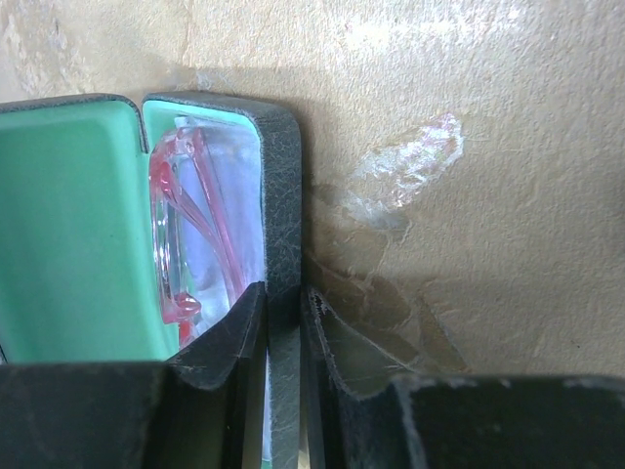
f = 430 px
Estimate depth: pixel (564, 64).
8.3 centimeters from the camera.
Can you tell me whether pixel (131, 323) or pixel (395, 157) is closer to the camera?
Pixel (395, 157) is nearer the lens.
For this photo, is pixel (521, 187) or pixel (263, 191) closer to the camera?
Pixel (521, 187) is nearer the lens.
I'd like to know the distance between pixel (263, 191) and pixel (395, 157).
3.7 centimeters or so.
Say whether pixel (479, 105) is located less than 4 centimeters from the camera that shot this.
no
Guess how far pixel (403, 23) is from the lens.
I'd estimate 9.9 centimeters.
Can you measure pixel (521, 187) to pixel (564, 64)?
Estimated: 2.5 centimeters.
